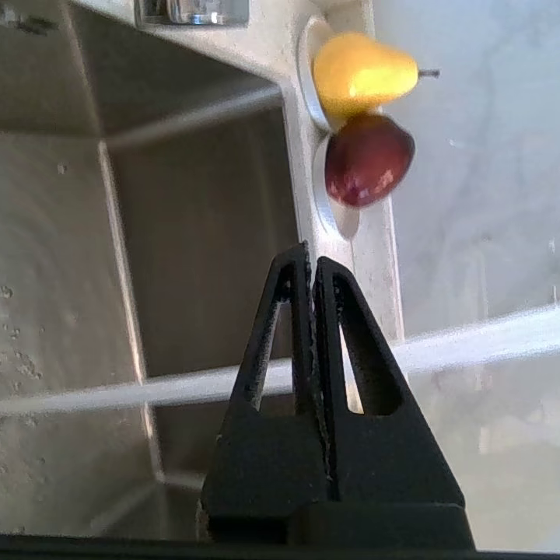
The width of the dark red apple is 9 cm.
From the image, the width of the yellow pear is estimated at 9 cm.
